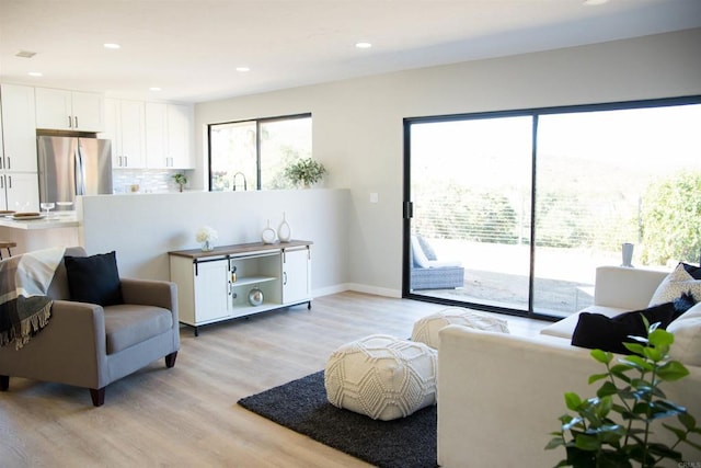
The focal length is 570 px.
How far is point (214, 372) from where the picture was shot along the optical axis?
4.05 metres

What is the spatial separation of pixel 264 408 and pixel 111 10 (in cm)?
286

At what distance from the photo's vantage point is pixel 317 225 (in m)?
6.59

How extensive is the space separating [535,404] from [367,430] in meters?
1.11

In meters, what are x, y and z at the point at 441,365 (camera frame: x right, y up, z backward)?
(0.41, -0.58, -2.52)

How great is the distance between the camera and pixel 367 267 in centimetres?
682

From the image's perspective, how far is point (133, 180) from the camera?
8539mm

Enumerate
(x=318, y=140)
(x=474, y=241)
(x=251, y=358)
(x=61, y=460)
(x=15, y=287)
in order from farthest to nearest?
(x=318, y=140) → (x=474, y=241) → (x=251, y=358) → (x=15, y=287) → (x=61, y=460)

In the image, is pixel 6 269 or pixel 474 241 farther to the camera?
pixel 474 241

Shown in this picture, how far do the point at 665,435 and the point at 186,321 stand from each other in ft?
13.1

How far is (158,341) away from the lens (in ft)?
12.8

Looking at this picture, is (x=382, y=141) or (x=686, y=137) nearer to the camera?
(x=686, y=137)

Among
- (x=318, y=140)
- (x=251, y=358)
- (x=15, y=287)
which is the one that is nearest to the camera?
(x=15, y=287)

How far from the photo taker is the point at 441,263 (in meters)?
6.26

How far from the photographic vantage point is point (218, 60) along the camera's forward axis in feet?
18.6

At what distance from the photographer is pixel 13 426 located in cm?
316

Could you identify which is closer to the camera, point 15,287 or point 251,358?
point 15,287

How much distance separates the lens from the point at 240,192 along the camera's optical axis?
5.78m

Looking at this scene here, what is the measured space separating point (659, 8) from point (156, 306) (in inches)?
161

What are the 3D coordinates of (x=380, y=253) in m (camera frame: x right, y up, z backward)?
(0.35, -0.23, -6.66)

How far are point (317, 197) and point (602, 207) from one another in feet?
9.95

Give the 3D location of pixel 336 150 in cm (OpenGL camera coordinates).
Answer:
(-17, 101, -693)

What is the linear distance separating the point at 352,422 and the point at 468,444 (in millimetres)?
885
